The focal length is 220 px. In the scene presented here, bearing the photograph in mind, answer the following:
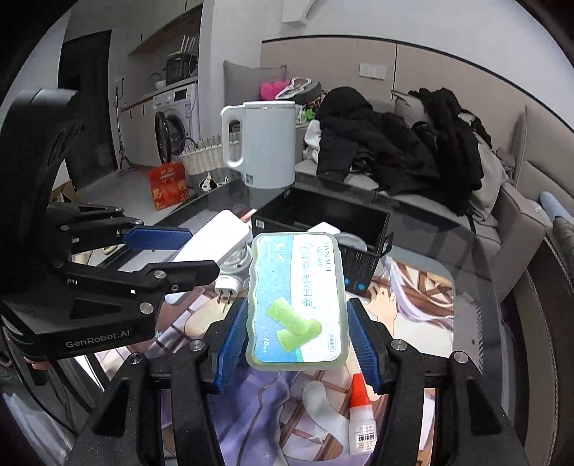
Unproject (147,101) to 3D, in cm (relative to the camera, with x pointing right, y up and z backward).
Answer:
(-144.6, 142.2, -138.8)

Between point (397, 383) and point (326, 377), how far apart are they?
0.549ft

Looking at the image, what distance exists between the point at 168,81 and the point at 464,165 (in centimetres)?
206.2

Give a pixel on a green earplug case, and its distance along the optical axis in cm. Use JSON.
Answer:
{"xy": [297, 297], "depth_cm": 11.2}

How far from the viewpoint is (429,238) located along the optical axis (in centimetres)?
42.1

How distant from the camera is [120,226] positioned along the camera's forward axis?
0.380 ft

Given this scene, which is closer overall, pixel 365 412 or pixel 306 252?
pixel 306 252

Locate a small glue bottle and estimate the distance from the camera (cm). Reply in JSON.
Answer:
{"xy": [362, 419], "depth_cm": 14.2}

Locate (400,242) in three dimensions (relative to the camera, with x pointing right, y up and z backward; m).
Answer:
(0.205, 0.012, -0.403)

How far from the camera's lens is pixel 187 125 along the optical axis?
1.234 meters

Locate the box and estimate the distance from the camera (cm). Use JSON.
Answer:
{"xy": [323, 222], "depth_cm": 36.1}

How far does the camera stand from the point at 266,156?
0.495 meters

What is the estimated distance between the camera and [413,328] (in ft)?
0.786

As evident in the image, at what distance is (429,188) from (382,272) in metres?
0.656

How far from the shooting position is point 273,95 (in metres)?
1.115

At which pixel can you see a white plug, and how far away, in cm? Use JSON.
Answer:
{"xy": [229, 283], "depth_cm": 24.2}

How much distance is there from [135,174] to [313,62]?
2257 mm

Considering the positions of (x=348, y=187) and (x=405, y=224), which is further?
(x=348, y=187)

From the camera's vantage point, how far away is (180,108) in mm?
1156

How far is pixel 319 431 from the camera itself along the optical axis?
0.489 feet

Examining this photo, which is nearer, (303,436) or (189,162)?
(303,436)
